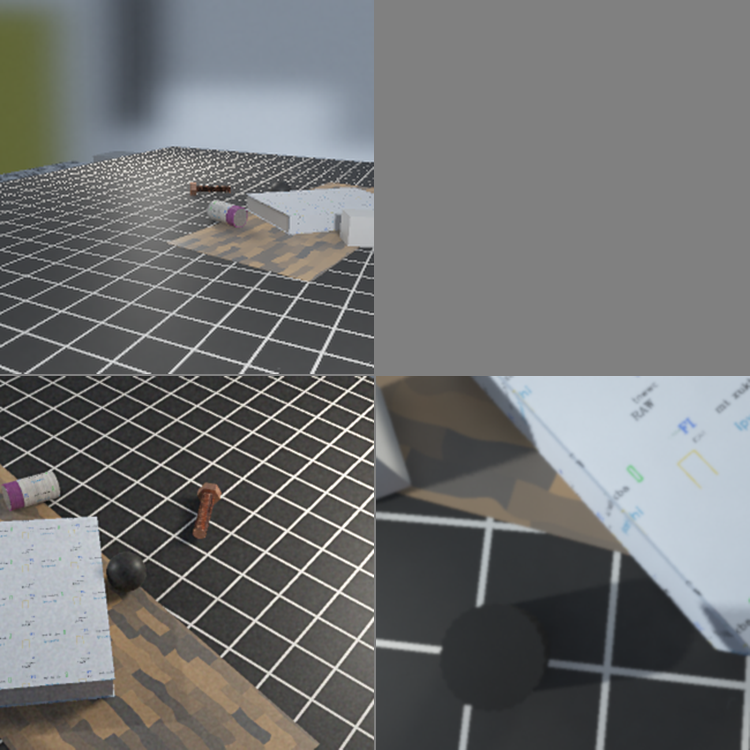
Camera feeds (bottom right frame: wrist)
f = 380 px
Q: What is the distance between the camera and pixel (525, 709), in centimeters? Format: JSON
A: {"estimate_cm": 13.5}
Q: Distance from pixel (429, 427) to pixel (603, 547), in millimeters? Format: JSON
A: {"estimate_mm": 83}
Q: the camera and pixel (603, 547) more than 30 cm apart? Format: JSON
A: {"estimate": false}
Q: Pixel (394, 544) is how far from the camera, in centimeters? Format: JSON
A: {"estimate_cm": 14.5}
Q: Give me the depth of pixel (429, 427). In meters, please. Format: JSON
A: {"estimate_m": 0.151}
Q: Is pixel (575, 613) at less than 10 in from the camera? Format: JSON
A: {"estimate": true}
